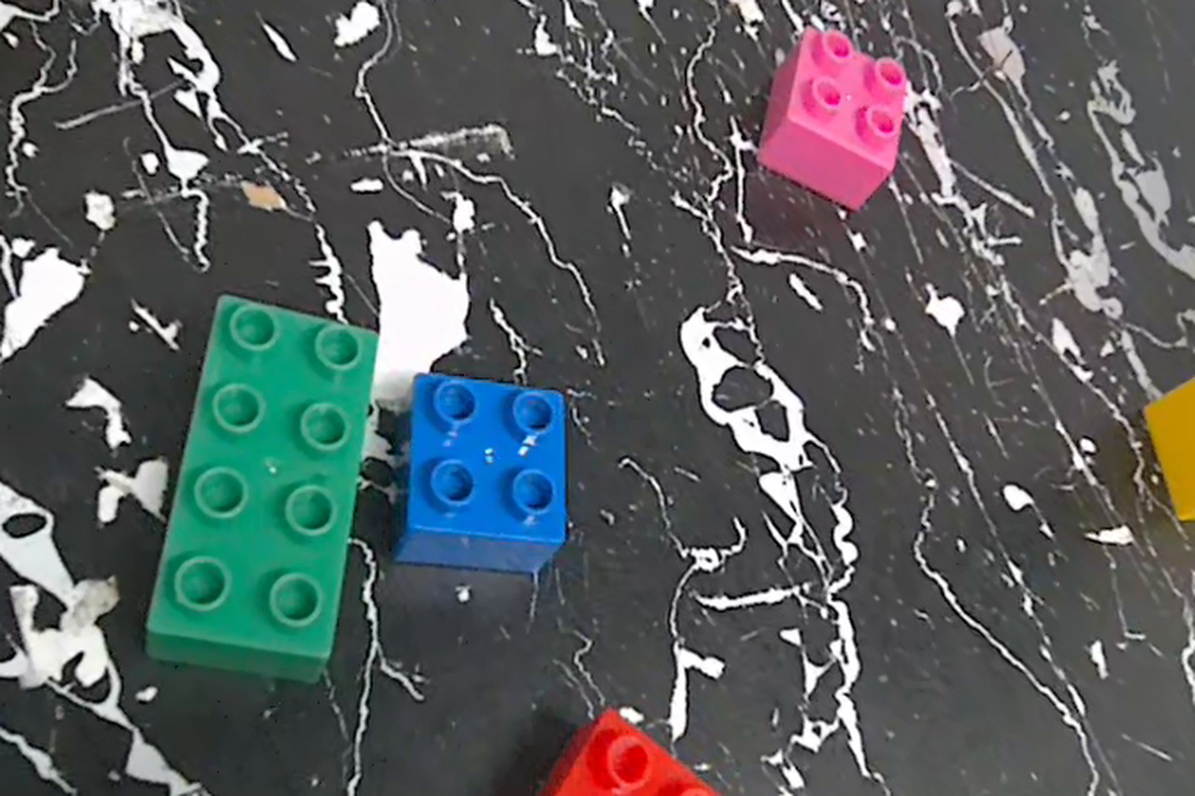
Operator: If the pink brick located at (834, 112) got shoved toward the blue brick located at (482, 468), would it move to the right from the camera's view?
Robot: No.
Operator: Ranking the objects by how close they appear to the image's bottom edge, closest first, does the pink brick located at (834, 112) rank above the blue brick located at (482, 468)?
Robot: No.
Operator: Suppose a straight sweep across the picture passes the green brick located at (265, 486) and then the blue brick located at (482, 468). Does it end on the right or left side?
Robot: Right.
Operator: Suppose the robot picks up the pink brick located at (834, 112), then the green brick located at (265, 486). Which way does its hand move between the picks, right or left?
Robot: Left.
